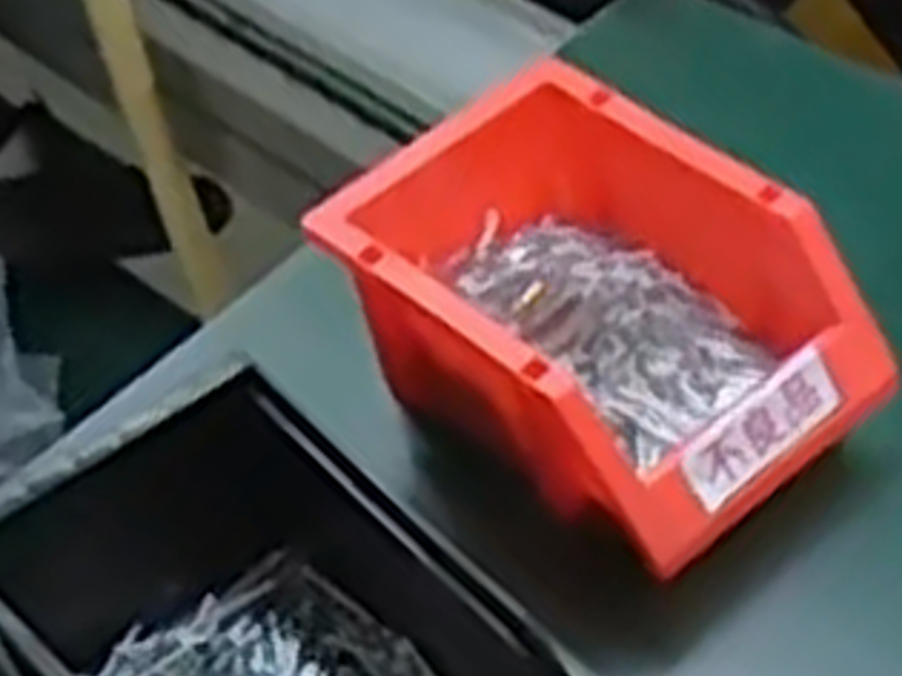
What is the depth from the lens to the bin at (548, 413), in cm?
64.1
